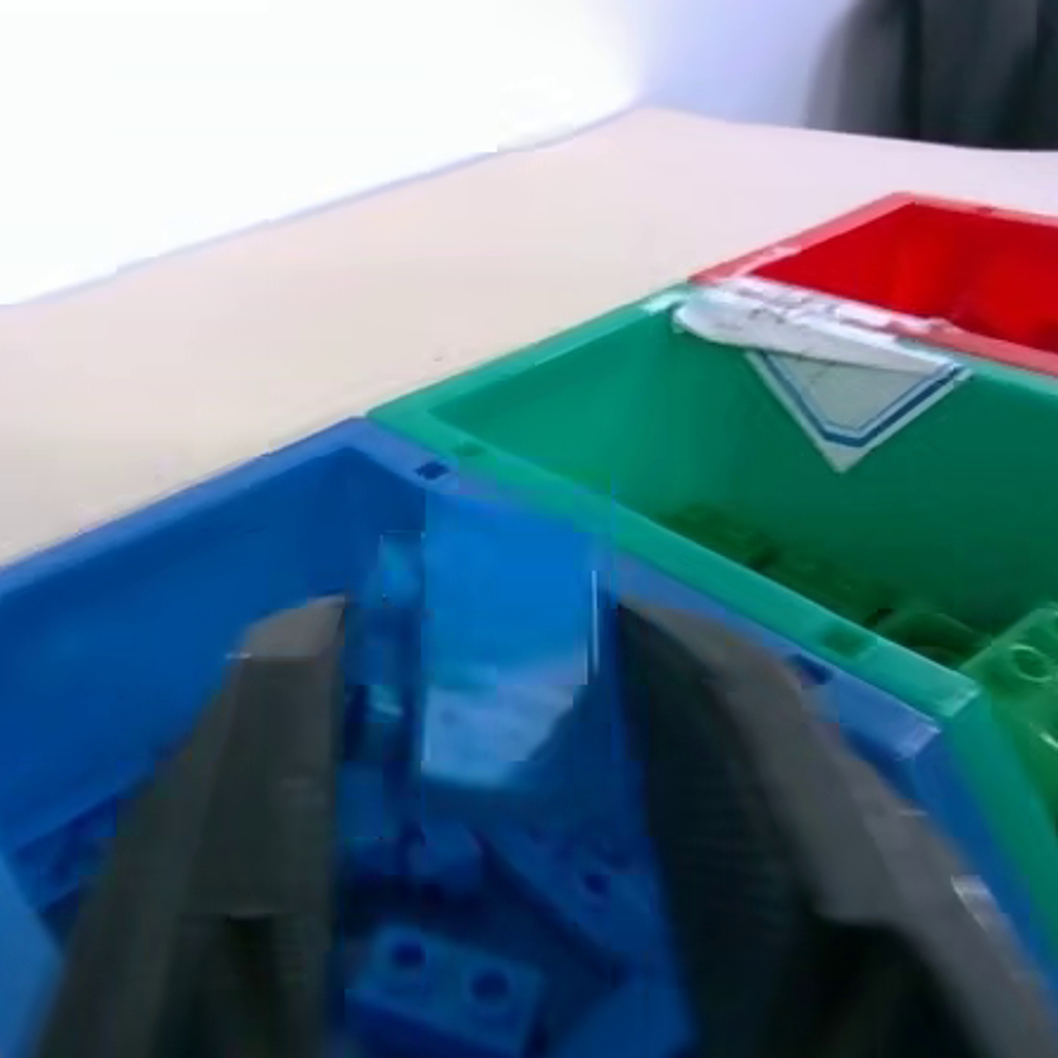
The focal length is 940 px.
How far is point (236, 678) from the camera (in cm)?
7.5
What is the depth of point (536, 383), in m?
0.24
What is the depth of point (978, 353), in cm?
23.4
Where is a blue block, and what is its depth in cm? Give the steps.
Pixel: (450, 1004)
Edge pixels: (360, 976), (531, 1033)
Size in the image = √((531 − 360)² + (1033 − 976)²) = 180 px
Real size ≈ 3.3 cm
Depth = focal length × real size ÷ size in the image = 940 × 3.3 ÷ 180 = 17.2 cm
